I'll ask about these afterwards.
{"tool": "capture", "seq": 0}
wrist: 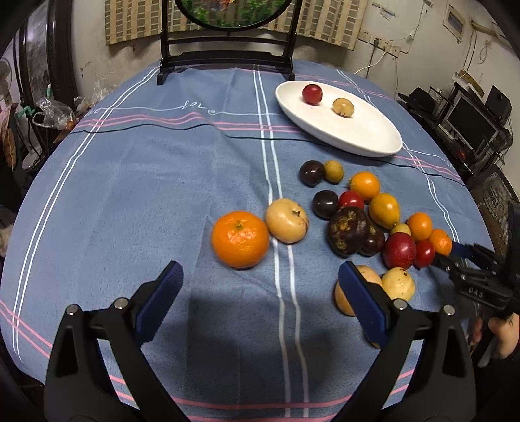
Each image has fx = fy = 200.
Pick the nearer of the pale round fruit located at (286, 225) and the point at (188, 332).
the point at (188, 332)
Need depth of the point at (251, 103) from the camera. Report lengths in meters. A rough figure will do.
0.33 meters
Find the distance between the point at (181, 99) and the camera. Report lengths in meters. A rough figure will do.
0.32 meters
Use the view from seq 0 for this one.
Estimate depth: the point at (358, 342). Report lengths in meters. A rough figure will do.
0.13 meters
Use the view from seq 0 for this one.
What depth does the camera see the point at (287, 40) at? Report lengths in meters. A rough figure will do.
0.41 meters
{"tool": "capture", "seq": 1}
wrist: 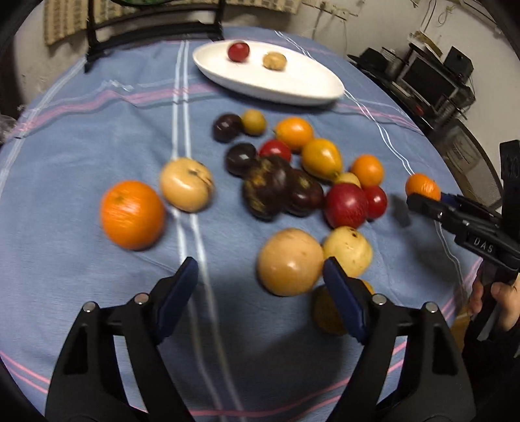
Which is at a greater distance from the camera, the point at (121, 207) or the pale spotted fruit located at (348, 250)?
the pale spotted fruit located at (348, 250)
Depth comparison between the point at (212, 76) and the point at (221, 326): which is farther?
the point at (212, 76)
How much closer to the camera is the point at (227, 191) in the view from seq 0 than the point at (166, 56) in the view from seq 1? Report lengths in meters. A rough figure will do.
0.08 meters
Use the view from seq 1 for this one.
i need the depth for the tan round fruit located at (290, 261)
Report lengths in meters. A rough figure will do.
0.11 meters
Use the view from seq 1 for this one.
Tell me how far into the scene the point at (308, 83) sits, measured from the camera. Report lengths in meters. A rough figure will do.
0.30 meters
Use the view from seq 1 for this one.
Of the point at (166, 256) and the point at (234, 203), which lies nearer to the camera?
the point at (166, 256)
